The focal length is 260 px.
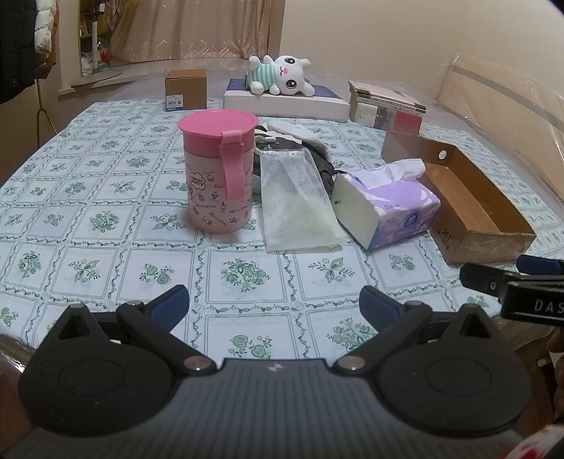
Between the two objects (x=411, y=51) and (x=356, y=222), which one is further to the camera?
(x=411, y=51)

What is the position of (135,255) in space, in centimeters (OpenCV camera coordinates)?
(-16.3, 3.8, 27.6)

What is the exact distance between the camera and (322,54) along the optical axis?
129.1 centimetres

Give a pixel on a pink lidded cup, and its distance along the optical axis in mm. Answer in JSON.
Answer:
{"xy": [220, 179], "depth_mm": 278}

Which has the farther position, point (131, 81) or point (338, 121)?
point (131, 81)

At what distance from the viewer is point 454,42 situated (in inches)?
46.57

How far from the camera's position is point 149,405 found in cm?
4.1

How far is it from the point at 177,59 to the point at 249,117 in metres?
2.062

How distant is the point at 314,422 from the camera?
4.1 centimetres

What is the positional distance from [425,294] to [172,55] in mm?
2318

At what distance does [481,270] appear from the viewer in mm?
138

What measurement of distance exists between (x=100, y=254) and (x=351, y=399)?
320 mm

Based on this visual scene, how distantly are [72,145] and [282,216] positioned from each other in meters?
0.543

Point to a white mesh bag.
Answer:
(297, 203)

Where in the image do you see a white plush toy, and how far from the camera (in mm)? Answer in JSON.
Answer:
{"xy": [280, 76], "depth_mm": 620}

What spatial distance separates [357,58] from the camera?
131.4 cm

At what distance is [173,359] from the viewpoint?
0.198 feet

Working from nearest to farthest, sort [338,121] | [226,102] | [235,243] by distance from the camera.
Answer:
[235,243]
[226,102]
[338,121]

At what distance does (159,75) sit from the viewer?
1.061 meters

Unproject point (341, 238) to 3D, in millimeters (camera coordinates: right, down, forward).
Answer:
(79, 18, 309)
